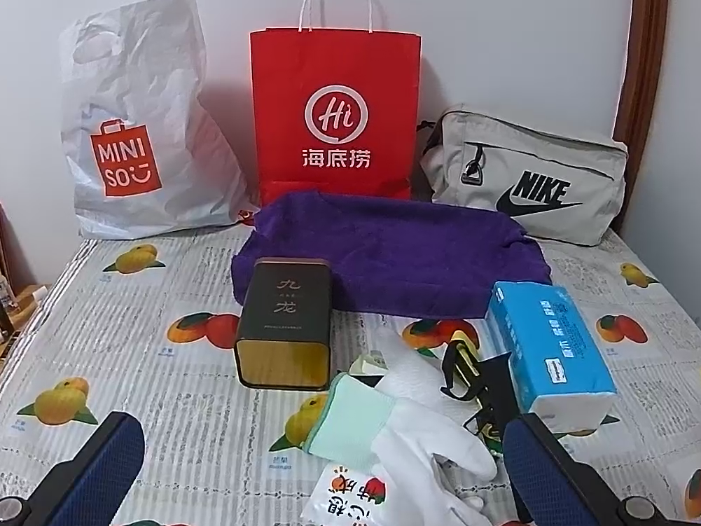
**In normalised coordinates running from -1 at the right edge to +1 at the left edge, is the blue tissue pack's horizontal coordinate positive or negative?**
Negative.

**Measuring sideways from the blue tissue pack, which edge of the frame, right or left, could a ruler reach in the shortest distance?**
Right.

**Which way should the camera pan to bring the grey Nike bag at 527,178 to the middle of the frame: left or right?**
Right.

